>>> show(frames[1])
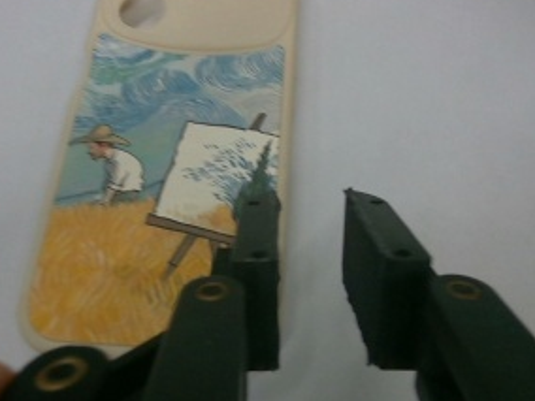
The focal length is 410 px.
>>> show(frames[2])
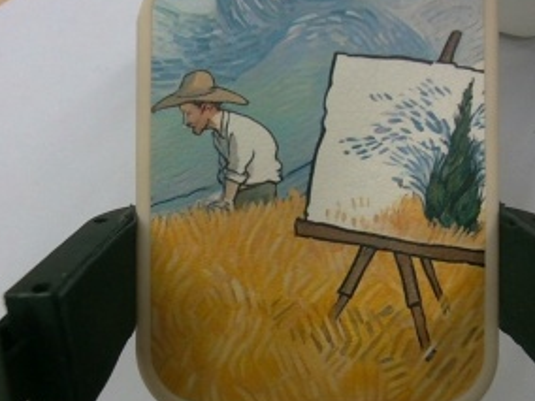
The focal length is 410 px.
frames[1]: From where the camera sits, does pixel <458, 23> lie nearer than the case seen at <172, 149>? No.
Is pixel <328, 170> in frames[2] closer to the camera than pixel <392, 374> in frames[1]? Yes.
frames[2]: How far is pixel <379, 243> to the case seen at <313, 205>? 15 millimeters.
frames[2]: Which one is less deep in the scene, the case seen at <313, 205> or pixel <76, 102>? The case seen at <313, 205>.
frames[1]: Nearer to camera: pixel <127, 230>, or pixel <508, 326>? Pixel <508, 326>.
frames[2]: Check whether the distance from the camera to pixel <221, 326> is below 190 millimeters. Yes.
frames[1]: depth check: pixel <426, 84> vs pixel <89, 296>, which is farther Pixel <426, 84>.
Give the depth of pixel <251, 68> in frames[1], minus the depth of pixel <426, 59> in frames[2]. 81 millimeters.
